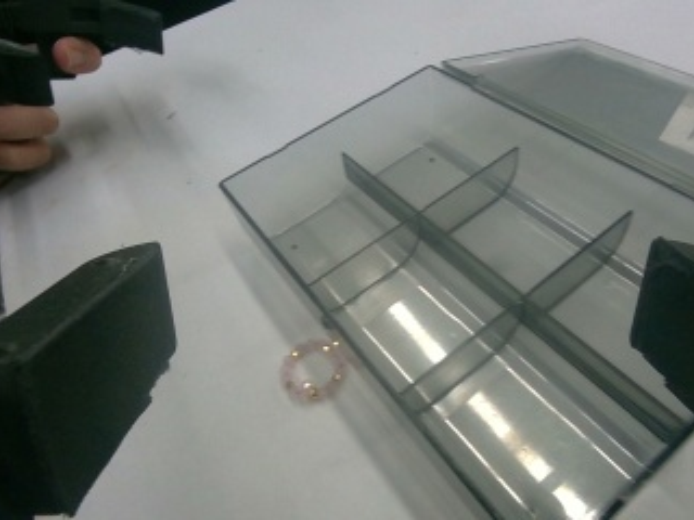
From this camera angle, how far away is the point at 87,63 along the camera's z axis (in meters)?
0.29

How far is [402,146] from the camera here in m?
0.26

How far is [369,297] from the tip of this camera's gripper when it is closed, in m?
0.10

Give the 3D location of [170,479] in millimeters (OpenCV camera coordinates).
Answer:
(-65, 81, 176)

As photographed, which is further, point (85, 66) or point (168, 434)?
point (85, 66)

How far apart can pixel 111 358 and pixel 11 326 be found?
1.4cm

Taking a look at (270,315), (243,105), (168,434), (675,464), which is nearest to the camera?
(675,464)

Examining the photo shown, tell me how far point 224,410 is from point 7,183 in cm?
25.6

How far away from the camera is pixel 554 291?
0.575 ft

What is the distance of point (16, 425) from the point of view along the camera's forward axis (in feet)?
0.19

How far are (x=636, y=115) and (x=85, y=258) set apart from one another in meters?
0.31

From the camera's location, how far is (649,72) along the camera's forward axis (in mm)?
268

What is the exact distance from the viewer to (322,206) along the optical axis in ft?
0.82

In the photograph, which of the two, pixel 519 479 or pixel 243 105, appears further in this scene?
pixel 243 105

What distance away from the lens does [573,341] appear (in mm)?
152

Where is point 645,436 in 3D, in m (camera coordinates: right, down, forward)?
(0.098, 0.058, 0.149)

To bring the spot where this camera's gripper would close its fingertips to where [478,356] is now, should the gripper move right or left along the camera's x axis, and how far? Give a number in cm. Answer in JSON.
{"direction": "right", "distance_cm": 3.4}

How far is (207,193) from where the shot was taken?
278 millimetres

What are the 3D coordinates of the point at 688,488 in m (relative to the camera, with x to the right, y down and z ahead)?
(0.105, 0.070, 0.139)

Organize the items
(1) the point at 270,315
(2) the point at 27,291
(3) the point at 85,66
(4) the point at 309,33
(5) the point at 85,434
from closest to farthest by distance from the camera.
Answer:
(5) the point at 85,434, (1) the point at 270,315, (2) the point at 27,291, (3) the point at 85,66, (4) the point at 309,33

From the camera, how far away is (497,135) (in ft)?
0.85

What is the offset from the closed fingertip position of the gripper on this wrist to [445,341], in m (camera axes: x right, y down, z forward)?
(0.025, 0.026, 0.074)

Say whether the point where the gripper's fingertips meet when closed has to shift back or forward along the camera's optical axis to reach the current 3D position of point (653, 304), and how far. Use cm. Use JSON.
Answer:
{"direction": "back", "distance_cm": 3.5}

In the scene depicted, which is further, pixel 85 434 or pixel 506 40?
pixel 506 40

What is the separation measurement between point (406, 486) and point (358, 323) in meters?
0.07

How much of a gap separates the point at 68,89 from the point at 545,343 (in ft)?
1.38

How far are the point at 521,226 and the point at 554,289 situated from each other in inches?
1.91
